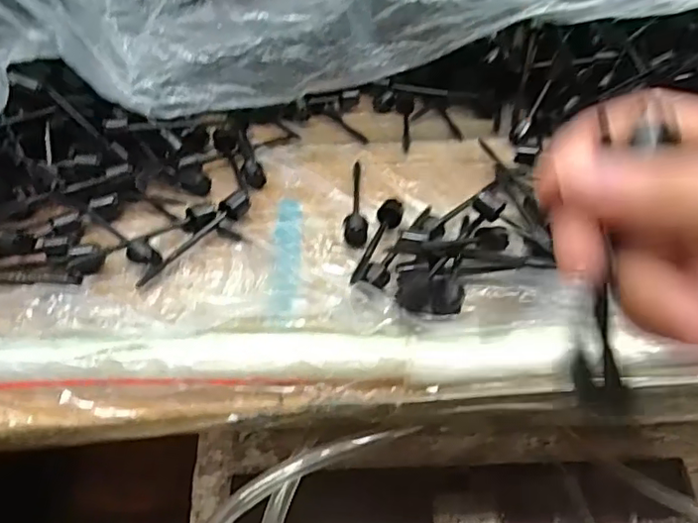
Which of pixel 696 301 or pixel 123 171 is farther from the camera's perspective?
pixel 123 171

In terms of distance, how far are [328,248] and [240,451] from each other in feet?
0.42

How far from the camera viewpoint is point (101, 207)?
1.175 feet

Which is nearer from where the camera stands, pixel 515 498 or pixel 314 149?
pixel 515 498

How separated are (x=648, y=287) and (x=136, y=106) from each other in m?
0.30

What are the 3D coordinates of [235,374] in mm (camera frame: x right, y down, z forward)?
(-50, 50, 259)

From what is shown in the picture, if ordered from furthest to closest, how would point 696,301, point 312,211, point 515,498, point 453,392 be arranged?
point 312,211
point 515,498
point 453,392
point 696,301

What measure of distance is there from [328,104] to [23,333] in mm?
296

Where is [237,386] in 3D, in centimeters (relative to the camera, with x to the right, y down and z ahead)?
(-4.9, 5.5, 25.7)

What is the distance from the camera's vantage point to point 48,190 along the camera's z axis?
0.36 meters

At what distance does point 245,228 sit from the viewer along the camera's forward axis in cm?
35.3

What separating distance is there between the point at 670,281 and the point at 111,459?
0.38 metres

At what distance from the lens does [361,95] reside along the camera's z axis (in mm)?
485

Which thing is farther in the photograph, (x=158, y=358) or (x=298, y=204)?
(x=298, y=204)

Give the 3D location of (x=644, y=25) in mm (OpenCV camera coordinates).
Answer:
(229, -183, 455)

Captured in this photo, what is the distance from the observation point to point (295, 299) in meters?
0.28

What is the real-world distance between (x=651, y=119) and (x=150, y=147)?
0.32 meters

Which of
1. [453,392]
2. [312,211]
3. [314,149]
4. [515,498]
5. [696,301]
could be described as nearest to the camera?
[696,301]

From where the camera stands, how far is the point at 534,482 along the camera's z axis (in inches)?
12.53

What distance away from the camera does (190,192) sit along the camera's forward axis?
0.38 metres

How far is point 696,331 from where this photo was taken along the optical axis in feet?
0.50

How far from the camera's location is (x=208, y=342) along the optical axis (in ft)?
0.89

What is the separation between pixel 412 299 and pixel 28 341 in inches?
7.18
